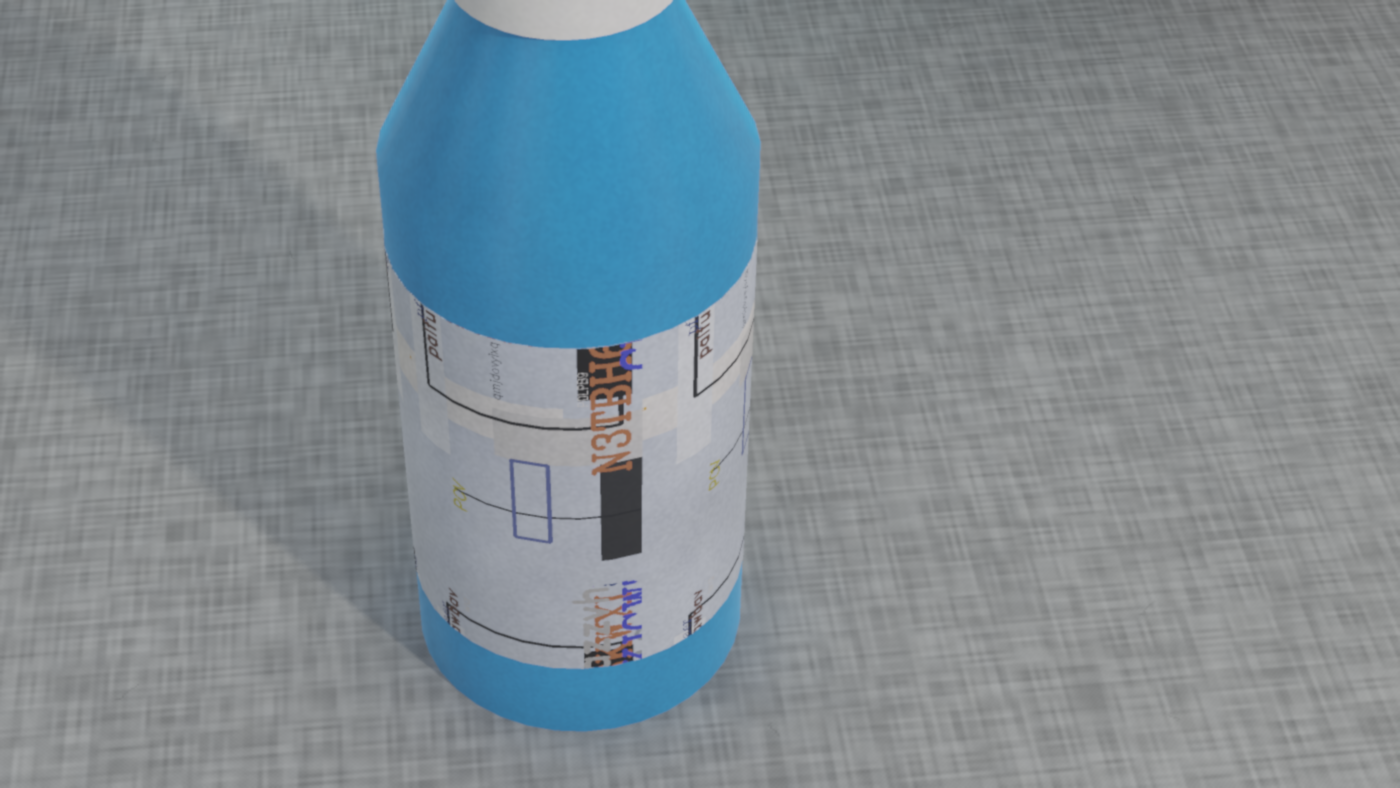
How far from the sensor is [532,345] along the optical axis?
1.004 feet

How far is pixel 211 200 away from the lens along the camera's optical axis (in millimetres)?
451

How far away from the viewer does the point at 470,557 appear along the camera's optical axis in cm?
34.0

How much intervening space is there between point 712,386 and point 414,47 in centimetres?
19.0

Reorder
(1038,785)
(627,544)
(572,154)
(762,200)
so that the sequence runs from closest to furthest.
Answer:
(572,154), (627,544), (1038,785), (762,200)

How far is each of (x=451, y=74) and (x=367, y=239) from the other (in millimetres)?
152

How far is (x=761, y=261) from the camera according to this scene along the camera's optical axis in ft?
1.448

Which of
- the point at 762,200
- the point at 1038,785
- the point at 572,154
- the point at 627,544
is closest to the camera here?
the point at 572,154

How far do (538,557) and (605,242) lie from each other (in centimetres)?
5.8

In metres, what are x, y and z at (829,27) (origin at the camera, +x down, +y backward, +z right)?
(-0.077, -0.496, 0.027)

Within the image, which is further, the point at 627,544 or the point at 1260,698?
the point at 1260,698

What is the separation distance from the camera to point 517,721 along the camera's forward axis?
0.362 m

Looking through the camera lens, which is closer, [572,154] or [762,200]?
[572,154]

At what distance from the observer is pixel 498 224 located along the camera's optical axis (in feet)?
0.972

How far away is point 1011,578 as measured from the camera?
385 mm

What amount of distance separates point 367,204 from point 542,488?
14.3 centimetres

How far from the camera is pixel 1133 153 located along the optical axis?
46.7cm

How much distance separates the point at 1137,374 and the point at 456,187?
0.544ft

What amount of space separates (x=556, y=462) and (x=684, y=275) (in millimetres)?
34

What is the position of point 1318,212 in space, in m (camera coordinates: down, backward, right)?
(-0.035, -0.455, 0.119)

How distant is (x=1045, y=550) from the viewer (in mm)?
390

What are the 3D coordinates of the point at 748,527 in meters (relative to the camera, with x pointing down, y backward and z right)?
(0.022, -0.392, 0.008)

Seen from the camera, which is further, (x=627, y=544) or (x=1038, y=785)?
(x=1038, y=785)
